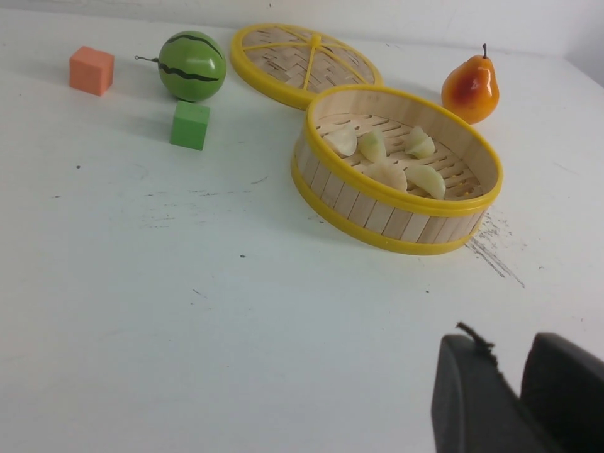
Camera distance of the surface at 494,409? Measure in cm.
8.5 centimeters
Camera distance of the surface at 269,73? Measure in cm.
73.8 centimeters
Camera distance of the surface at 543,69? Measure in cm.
112.1 centimeters
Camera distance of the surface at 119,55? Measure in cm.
71.2 centimeters
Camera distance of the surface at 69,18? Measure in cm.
74.8 centimeters
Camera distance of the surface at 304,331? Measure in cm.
46.1 centimeters
